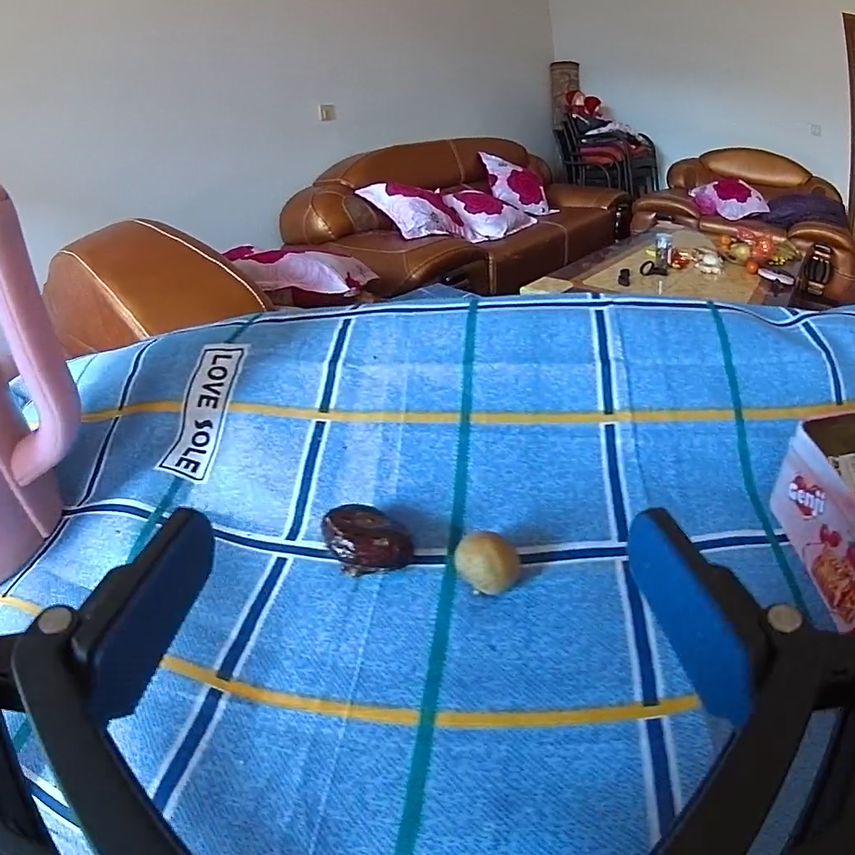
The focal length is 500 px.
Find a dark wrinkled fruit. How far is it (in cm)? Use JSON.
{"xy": [362, 535], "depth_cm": 19.5}
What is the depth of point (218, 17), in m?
1.787
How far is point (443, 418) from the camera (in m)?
0.265
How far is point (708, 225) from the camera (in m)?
2.565
